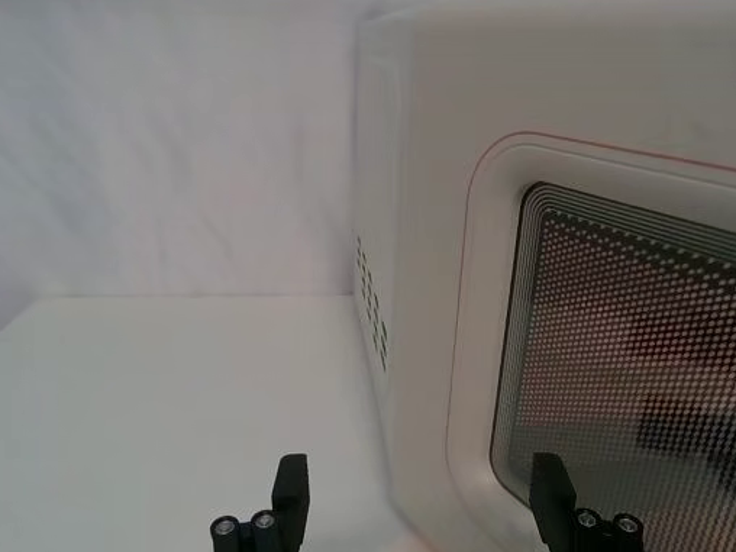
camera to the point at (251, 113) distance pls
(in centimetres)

approx. 50 cm

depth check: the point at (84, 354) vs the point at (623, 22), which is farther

the point at (84, 354)

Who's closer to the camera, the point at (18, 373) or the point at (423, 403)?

the point at (423, 403)

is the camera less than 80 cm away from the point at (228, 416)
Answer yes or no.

yes

